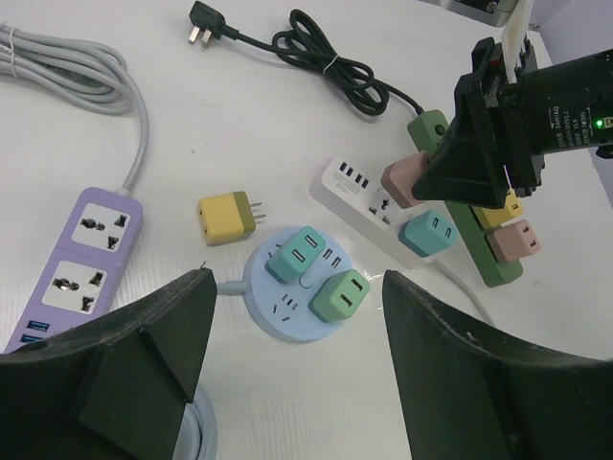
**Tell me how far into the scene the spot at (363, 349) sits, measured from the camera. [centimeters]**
38.7 cm

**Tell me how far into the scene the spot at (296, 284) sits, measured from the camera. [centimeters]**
34.8 cm

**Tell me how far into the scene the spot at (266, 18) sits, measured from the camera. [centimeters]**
47.3 cm

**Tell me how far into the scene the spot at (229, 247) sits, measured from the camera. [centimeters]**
36.2 cm

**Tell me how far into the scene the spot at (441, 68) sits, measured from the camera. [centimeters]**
59.1 cm

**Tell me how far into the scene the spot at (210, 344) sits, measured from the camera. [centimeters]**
32.8 cm

